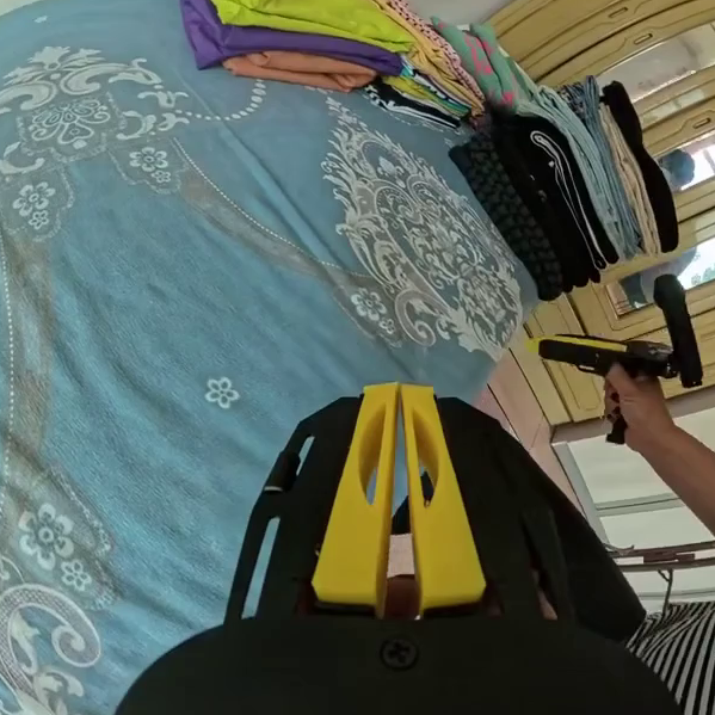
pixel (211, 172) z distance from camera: 0.310 metres
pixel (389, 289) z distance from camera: 0.382 metres
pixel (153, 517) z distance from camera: 0.195 metres
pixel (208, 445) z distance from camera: 0.231 metres
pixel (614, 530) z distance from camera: 1.706 metres
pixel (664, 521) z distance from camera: 1.413 metres
